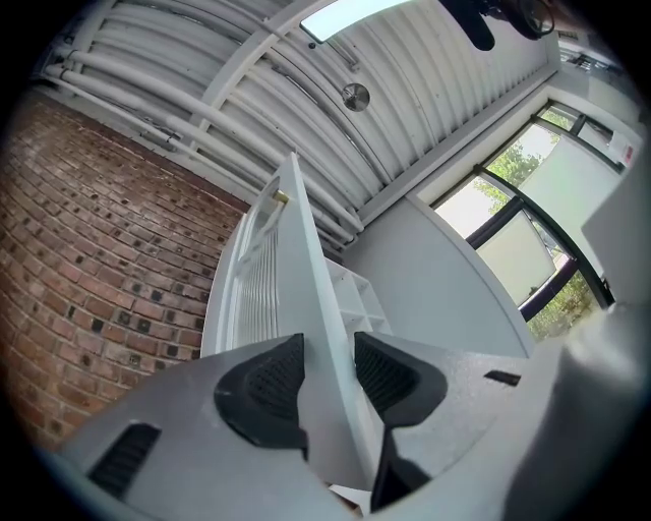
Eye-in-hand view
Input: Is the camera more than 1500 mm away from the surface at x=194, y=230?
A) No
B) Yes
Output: A)
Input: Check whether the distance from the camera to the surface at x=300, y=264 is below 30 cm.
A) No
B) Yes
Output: B)
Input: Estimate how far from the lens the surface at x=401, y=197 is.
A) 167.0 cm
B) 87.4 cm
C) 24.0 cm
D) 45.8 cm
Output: A)
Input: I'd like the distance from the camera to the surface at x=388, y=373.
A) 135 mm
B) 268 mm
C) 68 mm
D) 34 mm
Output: C)
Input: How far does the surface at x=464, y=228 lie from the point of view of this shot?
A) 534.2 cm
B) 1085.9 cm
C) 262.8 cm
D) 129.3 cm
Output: D)
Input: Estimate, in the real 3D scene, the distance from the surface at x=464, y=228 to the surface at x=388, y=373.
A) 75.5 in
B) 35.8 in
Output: A)
